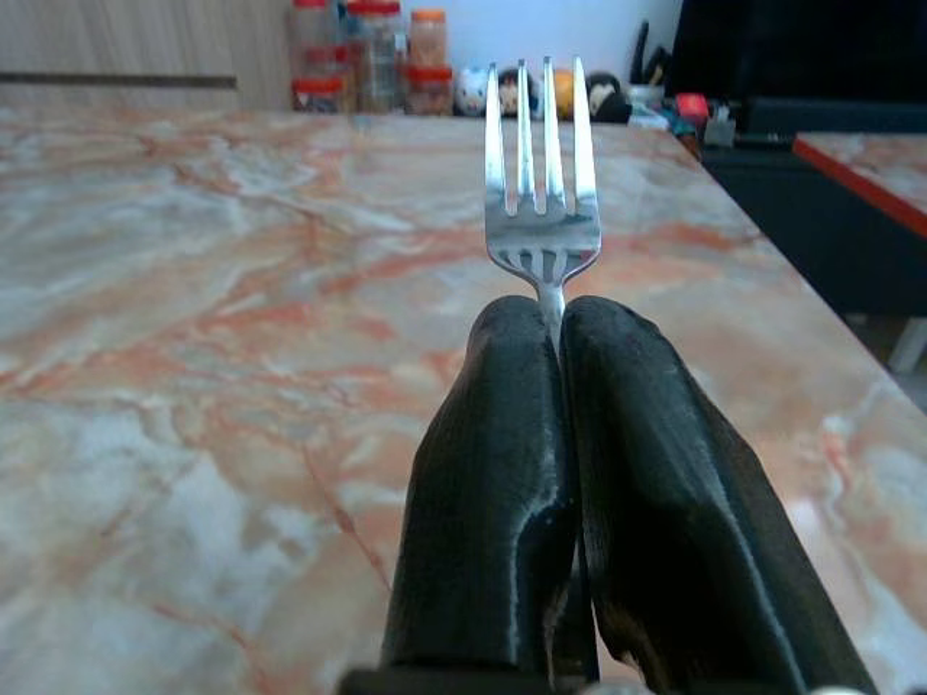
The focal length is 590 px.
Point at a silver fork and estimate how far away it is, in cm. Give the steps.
Location: (548, 245)
Edges: (485, 212), (596, 201)
Span in pixels = sqrt((596 - 485)**2 + (212 - 201)**2) = 112 px
Real span ~ 2.4 cm
Depth = focal length * real span / span in pixels = 590 * 2.4 / 112 = 12.6 cm
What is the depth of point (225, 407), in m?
0.27
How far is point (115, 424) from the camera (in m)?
0.25
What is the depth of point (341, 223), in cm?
45.2
